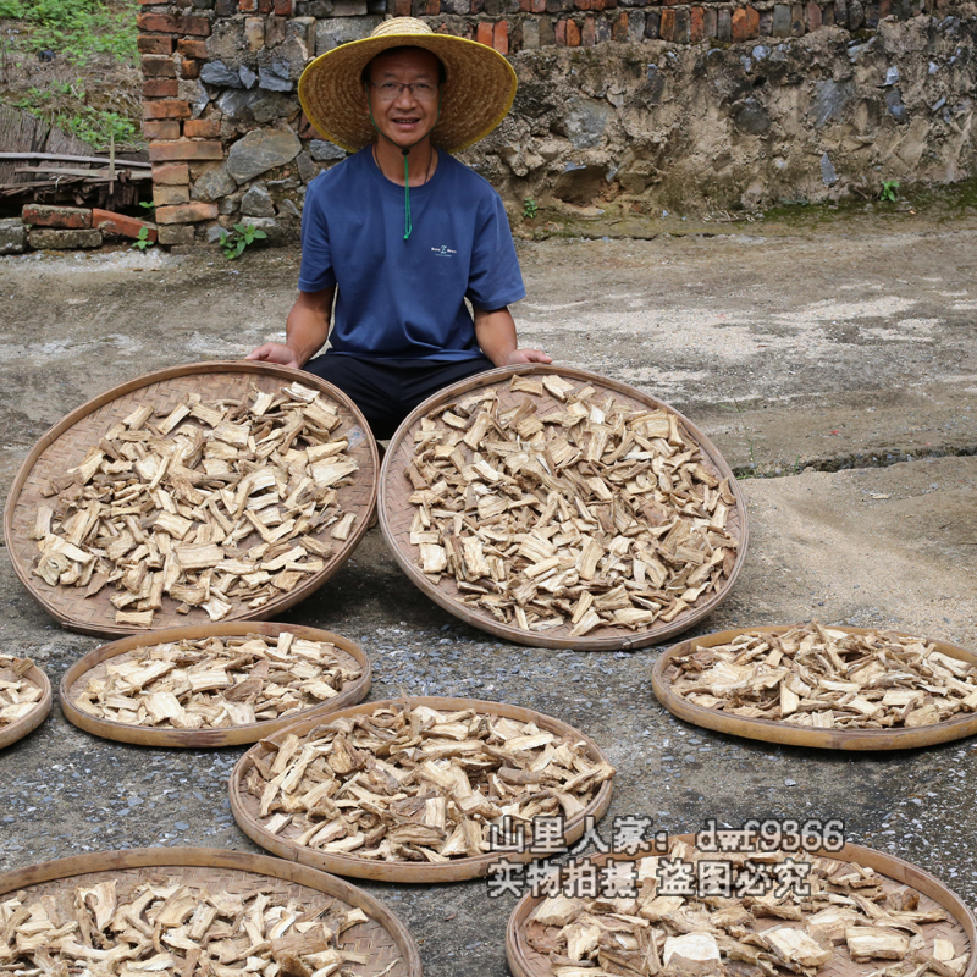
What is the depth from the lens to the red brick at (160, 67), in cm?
633.2
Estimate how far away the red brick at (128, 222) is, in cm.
661.7
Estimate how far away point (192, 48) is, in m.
6.336
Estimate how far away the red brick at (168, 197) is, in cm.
657.0
